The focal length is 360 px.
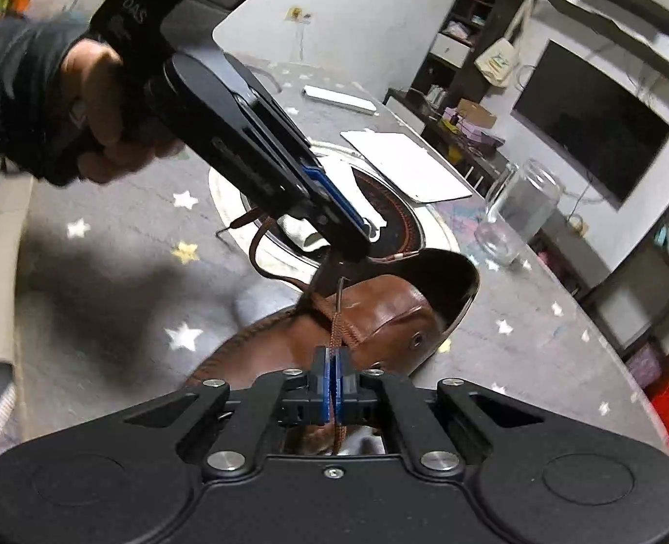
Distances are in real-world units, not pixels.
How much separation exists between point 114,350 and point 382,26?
2.50 meters

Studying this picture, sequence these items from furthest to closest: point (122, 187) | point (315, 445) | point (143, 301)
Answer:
1. point (122, 187)
2. point (143, 301)
3. point (315, 445)

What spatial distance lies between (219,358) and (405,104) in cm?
253.8

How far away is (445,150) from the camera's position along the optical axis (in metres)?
2.27

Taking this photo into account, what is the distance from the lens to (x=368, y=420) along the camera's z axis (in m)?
0.10

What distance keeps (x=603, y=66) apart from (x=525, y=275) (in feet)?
7.09

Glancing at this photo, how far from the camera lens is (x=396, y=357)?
0.639ft

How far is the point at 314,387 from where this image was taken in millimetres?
103

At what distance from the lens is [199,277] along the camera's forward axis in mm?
277

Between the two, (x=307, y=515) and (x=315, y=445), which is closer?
(x=307, y=515)

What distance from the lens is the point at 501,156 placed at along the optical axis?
2269 mm

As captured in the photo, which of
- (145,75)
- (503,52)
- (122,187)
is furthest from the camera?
(503,52)

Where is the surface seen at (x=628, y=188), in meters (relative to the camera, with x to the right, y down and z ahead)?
(1.739, -0.479, 1.580)

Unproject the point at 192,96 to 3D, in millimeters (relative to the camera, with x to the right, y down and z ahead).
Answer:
(-56, -68, 122)

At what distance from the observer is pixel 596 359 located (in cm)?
41.0

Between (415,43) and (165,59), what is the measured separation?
2.68 meters

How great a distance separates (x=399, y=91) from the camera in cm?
247.8

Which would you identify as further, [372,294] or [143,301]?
[143,301]

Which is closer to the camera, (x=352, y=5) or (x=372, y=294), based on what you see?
(x=372, y=294)

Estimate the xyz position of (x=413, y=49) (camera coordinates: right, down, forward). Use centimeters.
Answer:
(57.0, -160.6, 223.5)

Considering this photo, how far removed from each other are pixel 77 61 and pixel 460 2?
278.6cm

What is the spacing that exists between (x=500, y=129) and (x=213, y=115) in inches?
105.26

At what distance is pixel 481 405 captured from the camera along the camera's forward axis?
0.08 m
